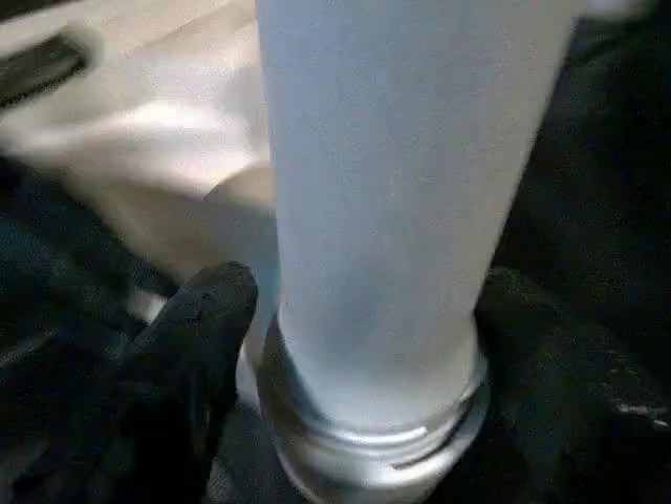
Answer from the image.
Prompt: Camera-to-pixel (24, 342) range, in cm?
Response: 14.7 cm

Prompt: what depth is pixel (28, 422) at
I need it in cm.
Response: 12.8 cm

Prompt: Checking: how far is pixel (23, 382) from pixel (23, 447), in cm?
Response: 2.4 cm

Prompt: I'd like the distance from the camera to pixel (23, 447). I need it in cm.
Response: 12.2 cm

